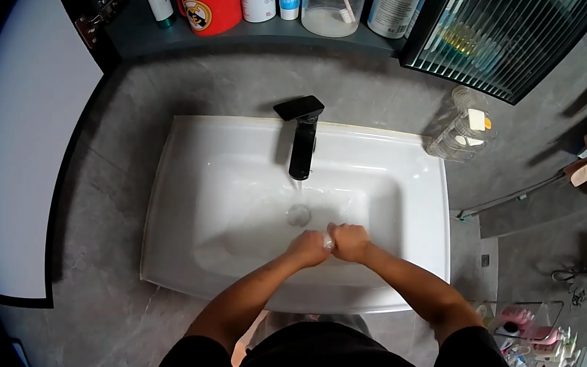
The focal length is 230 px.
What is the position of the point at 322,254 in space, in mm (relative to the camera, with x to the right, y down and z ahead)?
(61, 156, 487)

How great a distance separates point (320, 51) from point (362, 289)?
0.51 metres

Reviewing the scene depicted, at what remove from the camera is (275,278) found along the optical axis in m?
0.39

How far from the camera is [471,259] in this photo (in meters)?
1.27

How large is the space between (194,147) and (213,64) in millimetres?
259

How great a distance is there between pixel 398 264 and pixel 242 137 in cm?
49.2

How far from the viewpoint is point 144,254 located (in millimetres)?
514

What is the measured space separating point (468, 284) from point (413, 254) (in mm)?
1360

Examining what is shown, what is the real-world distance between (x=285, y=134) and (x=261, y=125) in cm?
6.9

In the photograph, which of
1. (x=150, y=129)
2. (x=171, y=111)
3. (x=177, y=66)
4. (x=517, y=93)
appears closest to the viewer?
(x=517, y=93)

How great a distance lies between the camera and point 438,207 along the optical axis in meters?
0.52

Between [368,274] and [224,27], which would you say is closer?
[224,27]

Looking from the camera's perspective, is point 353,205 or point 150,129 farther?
point 353,205

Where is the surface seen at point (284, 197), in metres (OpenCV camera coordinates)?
(-0.027, 0.039, 0.648)

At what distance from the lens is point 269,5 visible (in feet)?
0.78

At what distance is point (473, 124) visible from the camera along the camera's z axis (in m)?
0.39

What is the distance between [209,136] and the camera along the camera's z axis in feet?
1.98

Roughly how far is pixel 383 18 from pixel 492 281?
2059 millimetres

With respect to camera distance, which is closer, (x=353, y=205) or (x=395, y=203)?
(x=395, y=203)

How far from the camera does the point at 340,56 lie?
1.201 feet

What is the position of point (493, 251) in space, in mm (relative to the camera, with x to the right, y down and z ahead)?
(1560, 567, 1246)

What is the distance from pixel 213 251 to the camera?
0.59 metres

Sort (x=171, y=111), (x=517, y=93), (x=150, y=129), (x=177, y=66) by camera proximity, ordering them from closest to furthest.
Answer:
(x=517, y=93) → (x=177, y=66) → (x=150, y=129) → (x=171, y=111)
